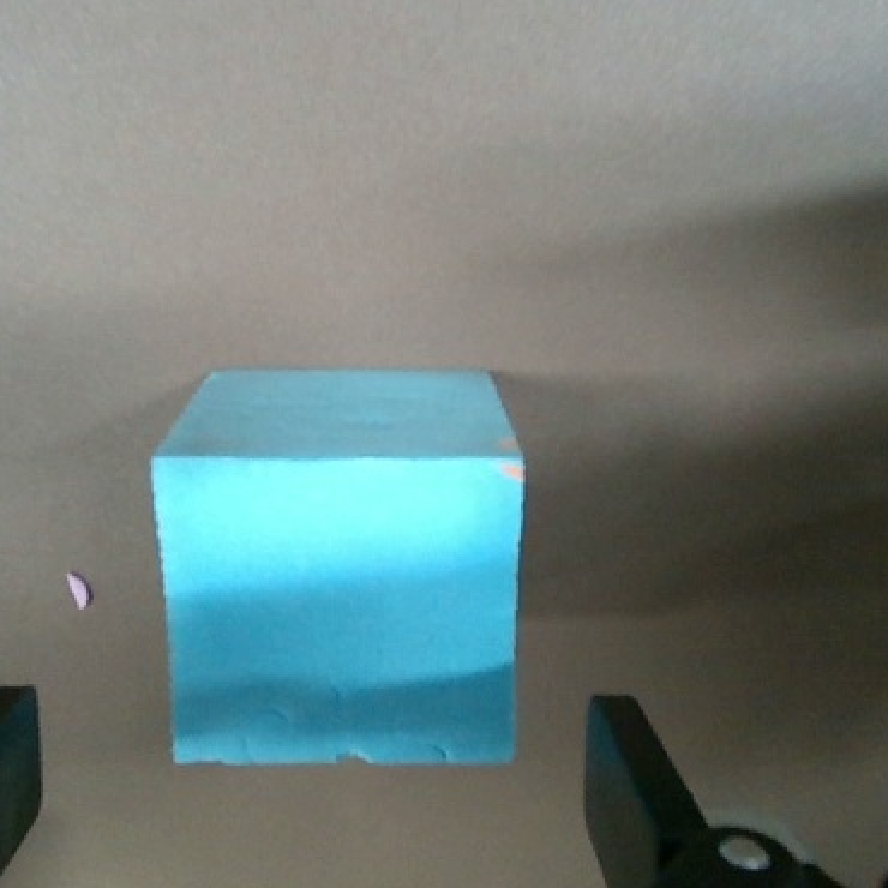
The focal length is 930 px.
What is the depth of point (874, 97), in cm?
19.1
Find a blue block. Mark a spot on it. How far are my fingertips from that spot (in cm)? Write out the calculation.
Where the fingertips would meet: at (313, 741), depth ~ 16.4 cm
Blue block: at (342, 510), depth ~ 14.6 cm
Forward = object depth - fingertip depth = 14.6 - 16.4 = -1.8 cm
Right of the fingertips ~ 0.6 cm
Down from the fingertips ~ -4.3 cm
Total distance = sqrt(forward**2 + right**2 + down**2) = sqrt((-1.8)**2 + 0.6**2 + (-4.3)**2) = 4.7 cm
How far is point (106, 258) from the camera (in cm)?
19.8
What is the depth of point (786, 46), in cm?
18.8
